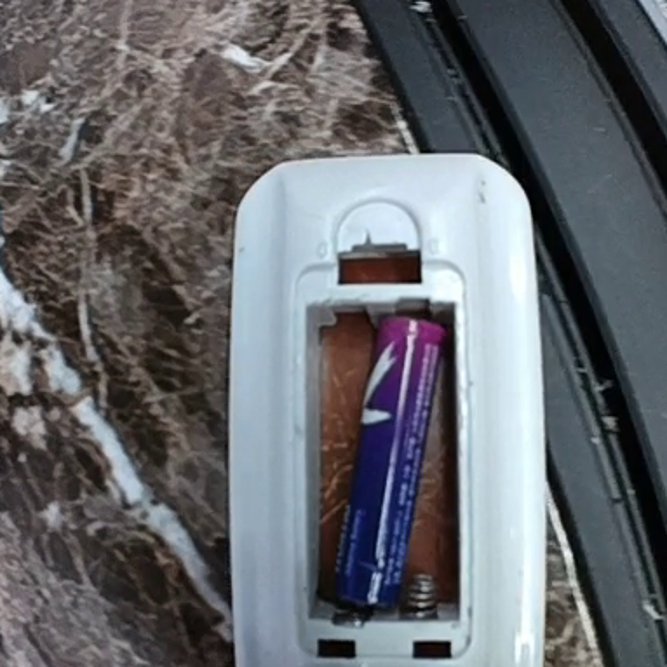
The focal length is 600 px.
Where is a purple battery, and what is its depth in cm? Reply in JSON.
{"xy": [410, 343], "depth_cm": 8.6}
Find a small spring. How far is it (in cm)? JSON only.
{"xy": [420, 599], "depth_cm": 8.4}
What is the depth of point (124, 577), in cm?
11.2
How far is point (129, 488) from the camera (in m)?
0.11
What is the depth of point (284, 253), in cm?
8.8
